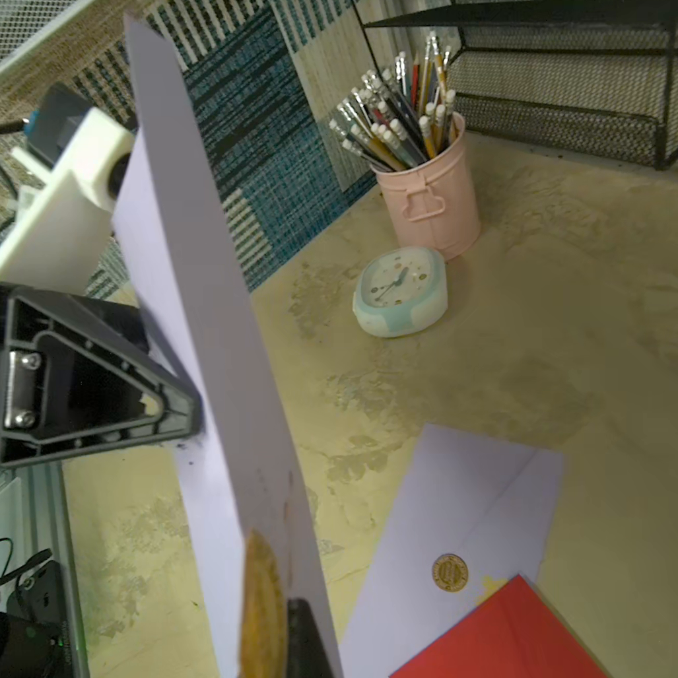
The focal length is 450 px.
If you start at the gold seal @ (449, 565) and move toward the small clock in the picture, do you go down or up? up
Is the measured width of the small clock below 230 mm? yes
